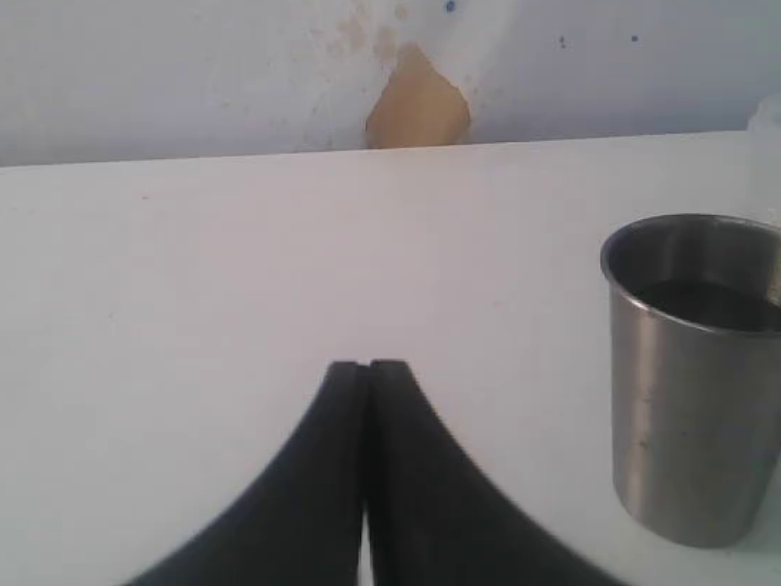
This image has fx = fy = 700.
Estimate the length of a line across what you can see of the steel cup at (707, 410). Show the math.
True span ≈ 14.0 cm
Edge pixels: (707, 215), (707, 548)
Span in pixels = 548 - 215 = 333 px
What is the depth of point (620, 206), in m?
0.565
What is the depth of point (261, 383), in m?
0.404
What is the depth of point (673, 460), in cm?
28.1
